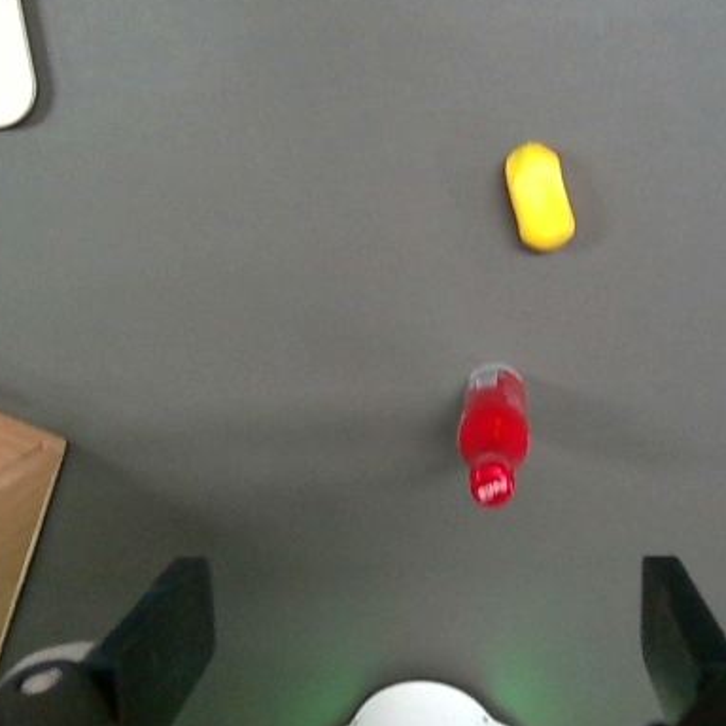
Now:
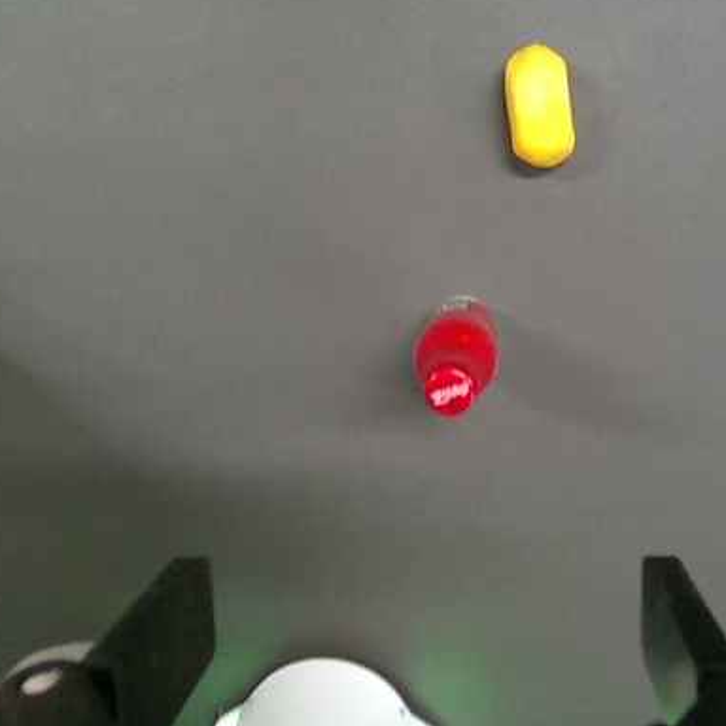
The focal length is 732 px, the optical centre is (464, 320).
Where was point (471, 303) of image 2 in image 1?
[501, 373]
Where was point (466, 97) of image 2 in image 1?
[473, 193]
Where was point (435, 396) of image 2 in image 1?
[480, 492]
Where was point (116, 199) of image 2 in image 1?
[180, 319]
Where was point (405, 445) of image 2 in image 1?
[458, 496]
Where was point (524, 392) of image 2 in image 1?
[556, 440]
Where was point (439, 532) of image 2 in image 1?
[497, 565]
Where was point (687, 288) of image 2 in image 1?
[691, 334]
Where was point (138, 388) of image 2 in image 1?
[223, 475]
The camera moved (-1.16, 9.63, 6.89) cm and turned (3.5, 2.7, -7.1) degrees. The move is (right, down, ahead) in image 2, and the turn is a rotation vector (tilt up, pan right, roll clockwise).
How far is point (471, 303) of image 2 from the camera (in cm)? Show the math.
Same point in image 1: (501, 373)
Lens distortion: small
Without the rotation = (501, 373) rotated by (-3.5, -2.7, 7.1) degrees = (457, 420)
Shift in y = 420 - 303 = 117 px
Pixels from centre = 420 - 320 = 100 px
Depth = (focal length · move down - pixels from centre · move ahead) / shift = (732 · 9.63 - 100 · 6.89) / 117 = (7049.16 - 689) / 117 = 6360.16 / 117 = 54.4 cm
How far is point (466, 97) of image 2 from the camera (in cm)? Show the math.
Same point in image 1: (473, 193)
Lens distortion: small
Without the rotation = (473, 193) rotated by (-3.5, -2.7, 7.1) degrees = (451, 238)
Shift in y = 238 - 97 = 141 px
Pixels from centre = 238 - 320 = -82 px
Depth = (focal length · move down - pixels from centre · move ahead) / shift = (732 · 9.63 - (-82) · 6.89) / 141 = (7049.16 - (-564.98)) / 141 = 7614.14 / 141 = 54.0 cm
